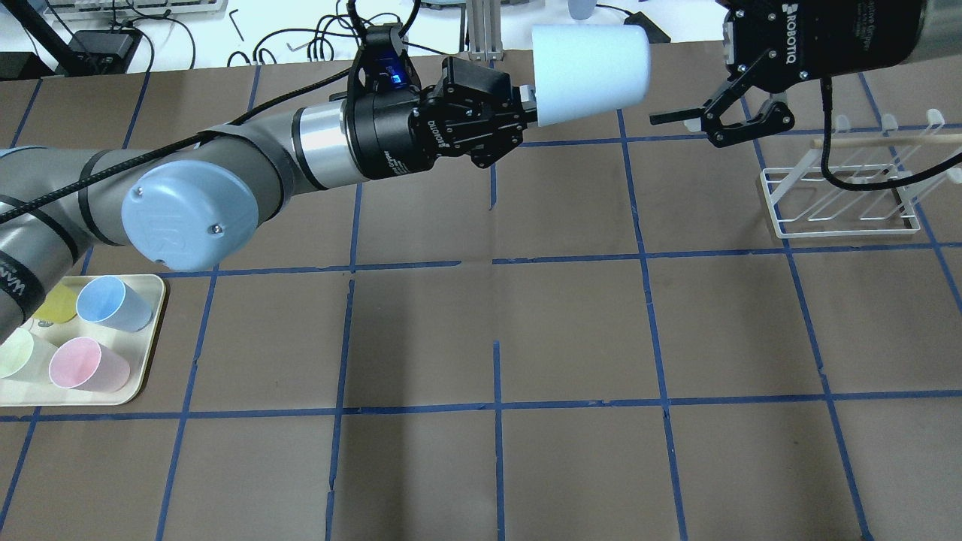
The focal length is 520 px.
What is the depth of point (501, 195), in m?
0.940
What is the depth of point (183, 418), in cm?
80.2
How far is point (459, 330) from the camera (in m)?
0.836
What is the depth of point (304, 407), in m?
0.800
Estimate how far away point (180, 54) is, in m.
1.236
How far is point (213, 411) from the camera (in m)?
0.803
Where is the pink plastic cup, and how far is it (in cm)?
(76, 362), 80.4 cm
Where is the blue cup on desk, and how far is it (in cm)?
(578, 9), 118.7 cm
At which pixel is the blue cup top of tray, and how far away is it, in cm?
(104, 299), 84.6 cm
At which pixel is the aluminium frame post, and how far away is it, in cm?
(484, 36), 100.7 cm
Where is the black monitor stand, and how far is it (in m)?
(13, 65), 1.170 m
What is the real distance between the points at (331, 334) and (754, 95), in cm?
89.0
